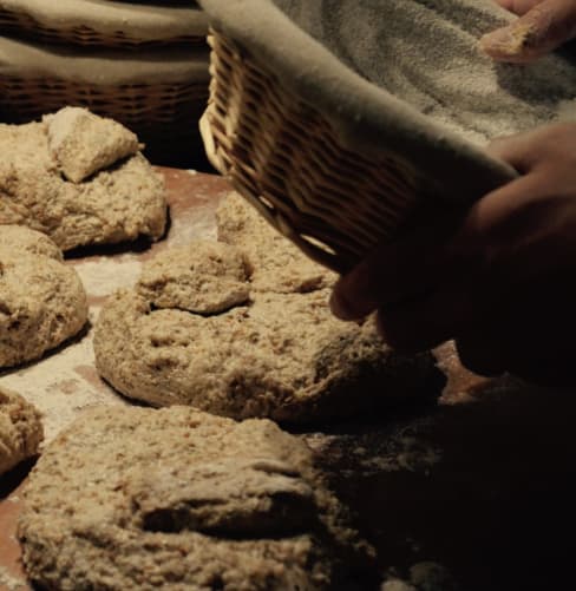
Please, the length of the wholemeal dough seen at (x=248, y=335)?
Approximately 9.1 inches
